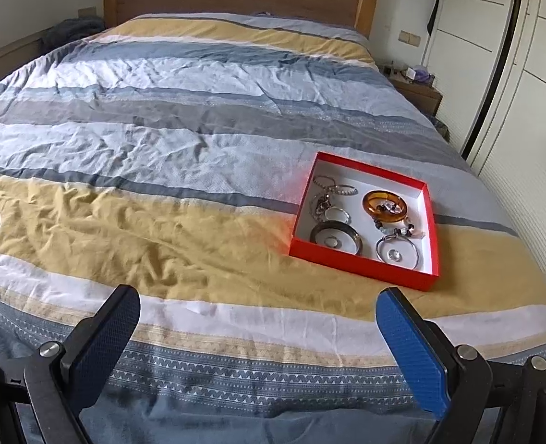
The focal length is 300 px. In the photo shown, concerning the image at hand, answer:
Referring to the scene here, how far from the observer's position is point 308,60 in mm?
1164

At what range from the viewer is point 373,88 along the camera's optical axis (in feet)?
3.265

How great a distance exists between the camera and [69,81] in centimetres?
74.2

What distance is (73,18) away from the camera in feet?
4.606

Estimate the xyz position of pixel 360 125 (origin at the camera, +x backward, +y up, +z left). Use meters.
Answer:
(-0.708, 0.245, -0.226)

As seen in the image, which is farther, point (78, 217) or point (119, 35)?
point (119, 35)

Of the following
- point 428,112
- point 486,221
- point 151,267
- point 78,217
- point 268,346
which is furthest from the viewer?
point 428,112

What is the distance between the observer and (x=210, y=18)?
4.308 feet

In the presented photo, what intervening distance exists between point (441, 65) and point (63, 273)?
2201 millimetres

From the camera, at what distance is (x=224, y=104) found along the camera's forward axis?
0.685m

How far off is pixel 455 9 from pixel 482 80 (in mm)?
603

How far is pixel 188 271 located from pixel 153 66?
2.912 feet

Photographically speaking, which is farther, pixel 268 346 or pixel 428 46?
pixel 428 46

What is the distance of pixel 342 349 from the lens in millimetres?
287

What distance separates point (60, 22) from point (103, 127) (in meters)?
1.937

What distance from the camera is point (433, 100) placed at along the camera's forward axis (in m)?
1.613

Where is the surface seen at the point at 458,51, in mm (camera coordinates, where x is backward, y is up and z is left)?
(-1347, 1032, -1179)

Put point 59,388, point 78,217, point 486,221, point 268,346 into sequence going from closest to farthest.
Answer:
point 59,388
point 268,346
point 78,217
point 486,221

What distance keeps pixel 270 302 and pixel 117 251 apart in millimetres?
197

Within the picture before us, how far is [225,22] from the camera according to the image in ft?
4.292

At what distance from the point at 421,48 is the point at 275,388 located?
232.5 centimetres

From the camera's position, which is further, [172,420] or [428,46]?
[428,46]

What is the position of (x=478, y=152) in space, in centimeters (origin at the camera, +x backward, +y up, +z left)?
(-130.8, 35.8, -113.0)
